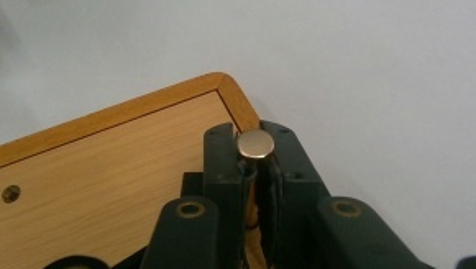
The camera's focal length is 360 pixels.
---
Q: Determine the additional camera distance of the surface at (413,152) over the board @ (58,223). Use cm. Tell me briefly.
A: Around 6.1 cm, I think.
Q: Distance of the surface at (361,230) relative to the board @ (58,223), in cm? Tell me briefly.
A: Around 7.1 cm.
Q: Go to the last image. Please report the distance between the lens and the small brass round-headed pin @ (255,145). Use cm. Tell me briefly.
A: Roughly 8.7 cm from the viewpoint.
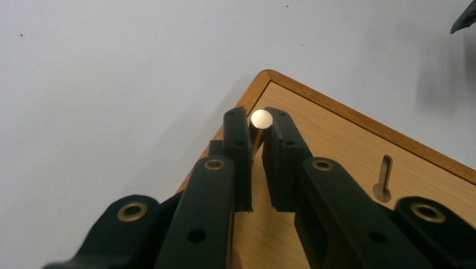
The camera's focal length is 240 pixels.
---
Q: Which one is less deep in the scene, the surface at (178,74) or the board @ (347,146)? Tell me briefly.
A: The board @ (347,146).
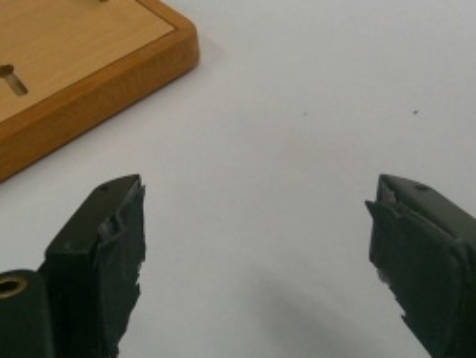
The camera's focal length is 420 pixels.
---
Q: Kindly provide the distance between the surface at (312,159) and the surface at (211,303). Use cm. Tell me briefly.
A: That's roughly 7.4 cm.
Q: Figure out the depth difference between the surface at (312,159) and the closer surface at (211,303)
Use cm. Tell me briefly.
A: 3.5 cm farther.
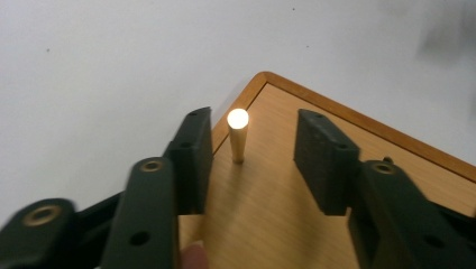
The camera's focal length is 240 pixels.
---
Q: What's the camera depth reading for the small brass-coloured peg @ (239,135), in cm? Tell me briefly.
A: It's 9.6 cm away.
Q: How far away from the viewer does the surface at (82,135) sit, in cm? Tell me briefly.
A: Estimated at 14.8 cm.
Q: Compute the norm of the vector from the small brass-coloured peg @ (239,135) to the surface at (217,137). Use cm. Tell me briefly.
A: Just about 3.2 cm.
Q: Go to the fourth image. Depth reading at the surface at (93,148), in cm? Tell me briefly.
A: That's 14.4 cm.
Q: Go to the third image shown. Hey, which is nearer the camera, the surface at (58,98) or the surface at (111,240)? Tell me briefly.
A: The surface at (111,240), by the look of it.
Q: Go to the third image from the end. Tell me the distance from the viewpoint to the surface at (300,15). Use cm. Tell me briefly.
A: Roughly 22.0 cm from the viewpoint.
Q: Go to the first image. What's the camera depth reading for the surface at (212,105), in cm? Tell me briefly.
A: Maybe 11.4 cm.
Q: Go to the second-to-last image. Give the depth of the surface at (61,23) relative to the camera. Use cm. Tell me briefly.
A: Depth: 20.8 cm.
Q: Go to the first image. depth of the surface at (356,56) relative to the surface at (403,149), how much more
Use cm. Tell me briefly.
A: Looks like 2.6 cm.
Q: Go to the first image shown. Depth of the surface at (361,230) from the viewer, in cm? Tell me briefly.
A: The camera is 6.6 cm from the surface at (361,230).
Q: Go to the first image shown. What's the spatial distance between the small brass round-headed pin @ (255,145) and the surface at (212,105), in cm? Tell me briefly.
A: Roughly 3.3 cm in a straight line.
